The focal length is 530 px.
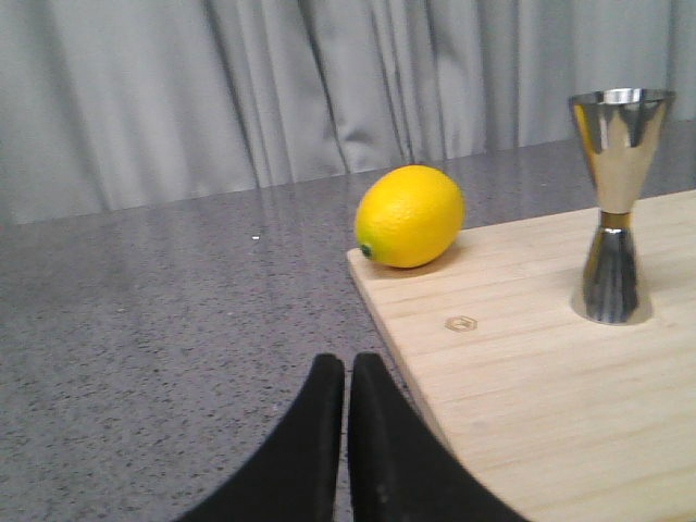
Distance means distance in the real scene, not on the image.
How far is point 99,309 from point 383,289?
0.23m

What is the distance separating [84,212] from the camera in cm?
69.3

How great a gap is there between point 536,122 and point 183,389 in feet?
2.12

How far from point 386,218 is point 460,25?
46.3 cm

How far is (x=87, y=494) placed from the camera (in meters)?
0.24

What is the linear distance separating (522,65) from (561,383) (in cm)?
60.0

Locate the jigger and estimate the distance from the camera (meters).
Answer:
[614, 206], 0.273 meters

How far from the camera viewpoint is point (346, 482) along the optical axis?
10.8 cm

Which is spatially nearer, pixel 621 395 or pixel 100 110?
pixel 621 395

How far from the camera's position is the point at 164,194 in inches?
27.90

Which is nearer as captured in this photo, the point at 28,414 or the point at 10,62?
the point at 28,414

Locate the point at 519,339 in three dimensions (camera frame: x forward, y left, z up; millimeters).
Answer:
(278, -88, -52)

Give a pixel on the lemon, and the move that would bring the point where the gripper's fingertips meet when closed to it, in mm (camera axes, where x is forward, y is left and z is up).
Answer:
(409, 215), offset (225, -39, 48)

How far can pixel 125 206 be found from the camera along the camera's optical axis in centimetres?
70.7

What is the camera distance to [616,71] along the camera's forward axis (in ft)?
2.58

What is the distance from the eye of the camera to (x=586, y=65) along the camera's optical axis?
783mm

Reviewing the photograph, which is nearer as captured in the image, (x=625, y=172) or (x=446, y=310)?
(x=625, y=172)

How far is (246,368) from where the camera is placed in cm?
31.7

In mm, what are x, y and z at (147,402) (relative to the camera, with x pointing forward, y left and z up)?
(297, 111, -90)
